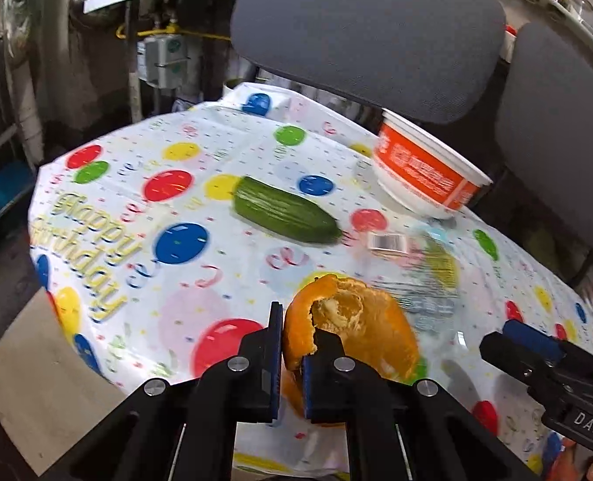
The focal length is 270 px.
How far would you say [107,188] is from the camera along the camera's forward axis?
0.206 m

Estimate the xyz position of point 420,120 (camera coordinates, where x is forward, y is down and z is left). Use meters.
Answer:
(0.311, -0.161, -0.167)

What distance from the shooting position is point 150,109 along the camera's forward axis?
3.355ft

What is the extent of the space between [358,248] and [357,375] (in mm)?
155

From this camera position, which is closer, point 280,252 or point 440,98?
point 280,252

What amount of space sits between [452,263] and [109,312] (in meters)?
0.280

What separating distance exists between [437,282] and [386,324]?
0.124m

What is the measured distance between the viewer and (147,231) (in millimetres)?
186

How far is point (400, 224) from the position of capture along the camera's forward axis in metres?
0.249

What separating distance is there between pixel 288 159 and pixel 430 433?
30.7 cm

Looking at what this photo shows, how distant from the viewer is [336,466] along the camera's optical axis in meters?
0.108

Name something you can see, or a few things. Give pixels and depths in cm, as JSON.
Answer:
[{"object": "tabletop", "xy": [199, 296], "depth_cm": 16.1}, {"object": "orange peel", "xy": [357, 322], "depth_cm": 10.6}]

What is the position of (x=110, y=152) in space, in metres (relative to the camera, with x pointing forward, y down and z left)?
(0.241, -0.101, 0.210)

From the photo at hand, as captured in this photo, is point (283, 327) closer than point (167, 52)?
Yes

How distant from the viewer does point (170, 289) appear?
0.159 metres

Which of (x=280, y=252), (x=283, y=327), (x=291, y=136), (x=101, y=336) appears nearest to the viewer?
(x=283, y=327)

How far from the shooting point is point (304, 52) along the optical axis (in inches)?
12.60

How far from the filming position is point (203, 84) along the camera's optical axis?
967mm
